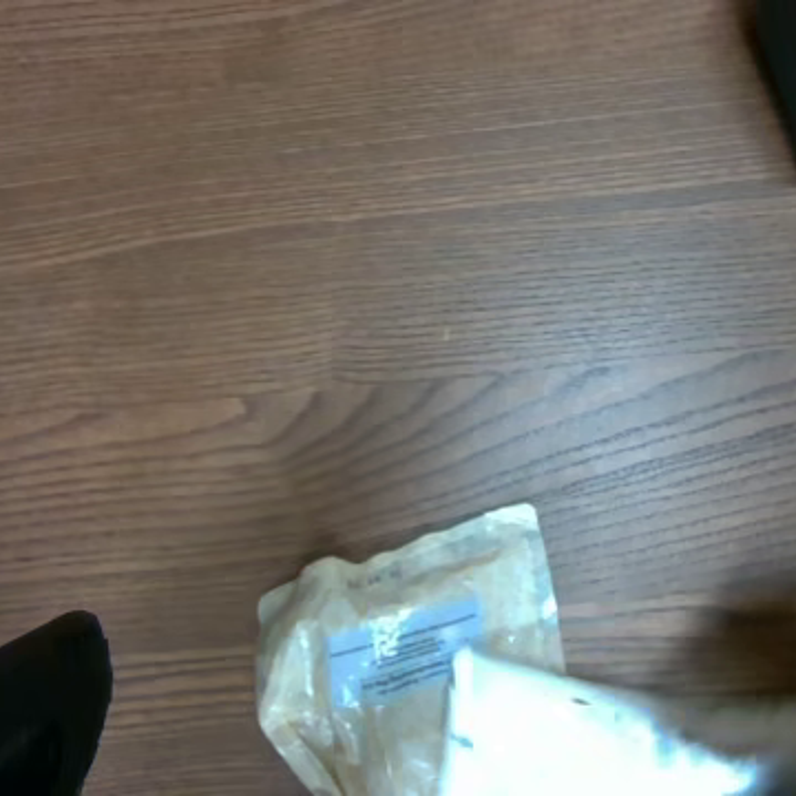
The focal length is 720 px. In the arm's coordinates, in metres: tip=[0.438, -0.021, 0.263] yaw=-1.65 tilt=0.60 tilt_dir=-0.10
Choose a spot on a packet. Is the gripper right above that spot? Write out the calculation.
Packet: pixel (368, 622)
Going straight down, the gripper lands at: (464, 545)
Gap right in the image ≈ -0.045 m
Gap up in the image ≈ -0.035 m
Image right, in the arm's axes = (cos(yaw), sin(yaw)) = (cos(-1.65), sin(-1.65)) = (-0.079, -0.997)
Image up, in the arm's axes = (-sin(yaw), cos(yaw)) = (0.997, -0.079)
Move = gap right × image right + gap up × image up = -0.045 × (-0.079, -0.997) + (-0.035) × (0.997, -0.079) = (-0.031, 0.048) m
New position = tip + move = (0.438, -0.021) + (-0.031, 0.048) = (0.407, 0.027) m
Length of the move = √((-0.031)² + 0.048²) = 0.057 m
Lined up (within 0.02 m)? 0.057 ≥ 0.02, so no
